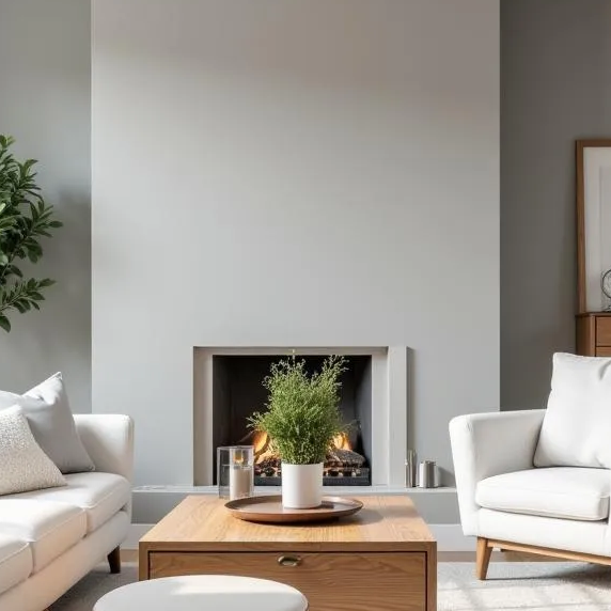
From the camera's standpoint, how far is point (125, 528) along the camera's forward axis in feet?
14.1

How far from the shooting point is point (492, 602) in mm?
3718

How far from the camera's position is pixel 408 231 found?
4906mm

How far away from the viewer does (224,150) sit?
4909 mm

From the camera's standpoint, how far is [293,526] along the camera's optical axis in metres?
3.11

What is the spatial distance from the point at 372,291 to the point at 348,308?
0.13m

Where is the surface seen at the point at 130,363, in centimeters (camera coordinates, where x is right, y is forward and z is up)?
(-81, 490, -27)

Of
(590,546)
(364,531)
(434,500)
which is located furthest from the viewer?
(434,500)

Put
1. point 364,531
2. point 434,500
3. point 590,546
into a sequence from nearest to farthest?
point 364,531
point 590,546
point 434,500

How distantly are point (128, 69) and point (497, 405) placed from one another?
2.31 metres

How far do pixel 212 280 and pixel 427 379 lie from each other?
110 centimetres

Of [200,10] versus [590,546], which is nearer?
[590,546]

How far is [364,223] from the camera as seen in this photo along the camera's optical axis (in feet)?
16.1

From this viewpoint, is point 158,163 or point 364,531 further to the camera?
point 158,163

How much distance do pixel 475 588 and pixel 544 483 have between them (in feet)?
1.55

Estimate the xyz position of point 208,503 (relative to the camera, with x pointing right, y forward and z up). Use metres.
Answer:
(-0.32, 3.50, -0.66)

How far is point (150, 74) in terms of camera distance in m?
4.92

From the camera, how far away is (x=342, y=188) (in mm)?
4912

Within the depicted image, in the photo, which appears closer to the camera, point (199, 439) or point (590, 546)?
point (590, 546)

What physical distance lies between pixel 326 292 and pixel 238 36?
1248mm

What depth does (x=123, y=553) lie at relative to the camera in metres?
4.70

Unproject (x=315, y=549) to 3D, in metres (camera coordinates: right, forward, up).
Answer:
(0.03, 2.86, -0.67)

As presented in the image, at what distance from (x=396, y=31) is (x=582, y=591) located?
8.59 ft
